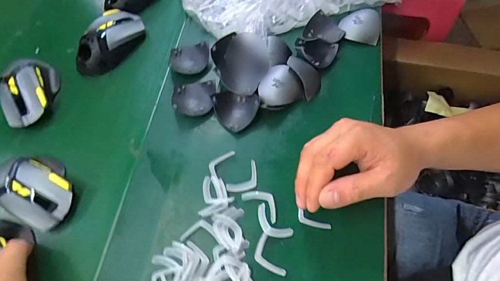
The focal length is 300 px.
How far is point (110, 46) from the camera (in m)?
0.438
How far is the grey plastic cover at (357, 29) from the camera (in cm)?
44.9
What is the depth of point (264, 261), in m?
0.322
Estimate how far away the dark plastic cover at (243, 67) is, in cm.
41.0
